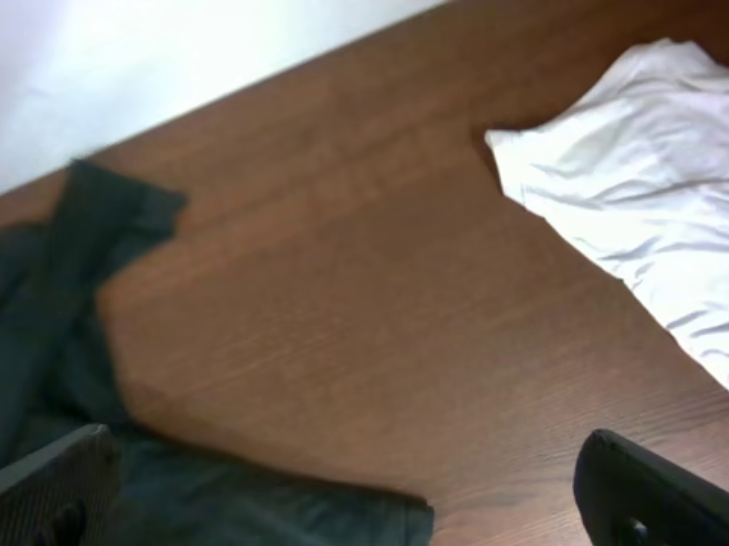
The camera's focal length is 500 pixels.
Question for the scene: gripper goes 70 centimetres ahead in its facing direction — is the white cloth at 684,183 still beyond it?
No.
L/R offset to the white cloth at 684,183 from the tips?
28.2 centimetres to the right.
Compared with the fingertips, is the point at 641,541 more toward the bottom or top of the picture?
Bottom.
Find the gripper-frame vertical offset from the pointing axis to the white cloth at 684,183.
3.2 centimetres down.
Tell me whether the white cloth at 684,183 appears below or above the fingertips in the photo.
Above.
